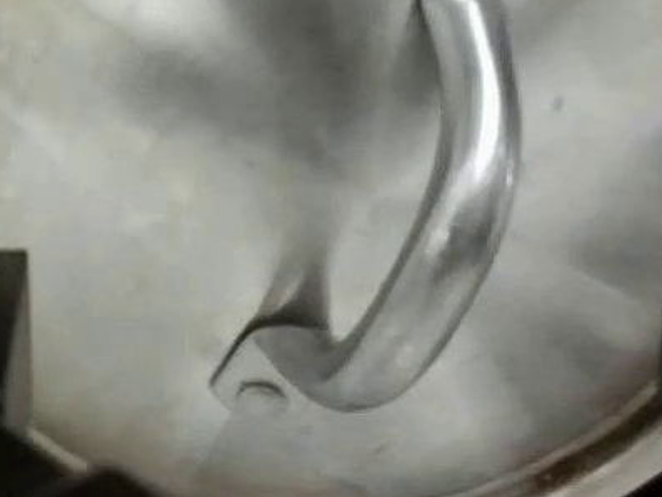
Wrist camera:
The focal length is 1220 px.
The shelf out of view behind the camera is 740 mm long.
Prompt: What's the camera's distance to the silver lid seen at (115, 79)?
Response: 7.9 inches

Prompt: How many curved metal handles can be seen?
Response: There is one curved metal handle.

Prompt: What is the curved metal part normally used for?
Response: It is a handle, used for holding and lifting the thing it is attached to.

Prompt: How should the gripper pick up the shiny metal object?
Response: Grip it firmly by the curved handle and lift it slowly, keeping it level.

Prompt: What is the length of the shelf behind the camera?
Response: 740 mm

